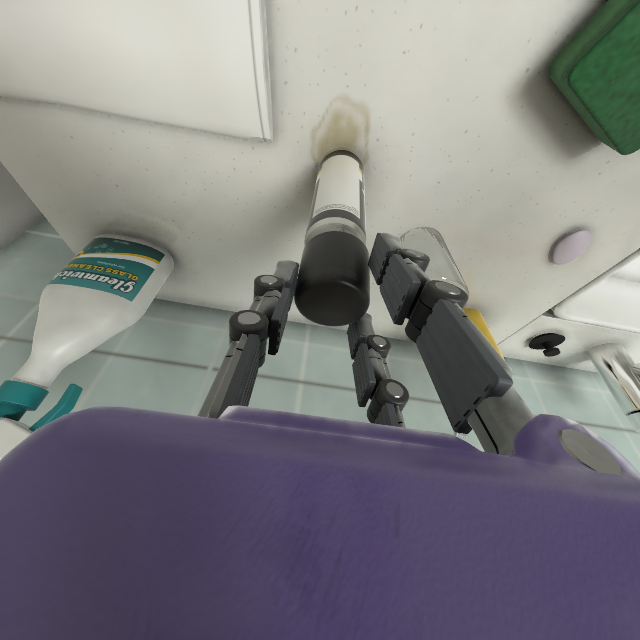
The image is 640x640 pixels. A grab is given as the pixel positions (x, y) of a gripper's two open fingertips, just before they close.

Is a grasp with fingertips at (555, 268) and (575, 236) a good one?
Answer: No

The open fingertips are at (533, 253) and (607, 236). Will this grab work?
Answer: Yes

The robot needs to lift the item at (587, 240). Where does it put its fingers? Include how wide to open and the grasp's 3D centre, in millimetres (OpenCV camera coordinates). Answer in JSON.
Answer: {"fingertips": [[541, 252], [598, 239]], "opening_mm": 53, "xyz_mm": [296, -88, 296]}

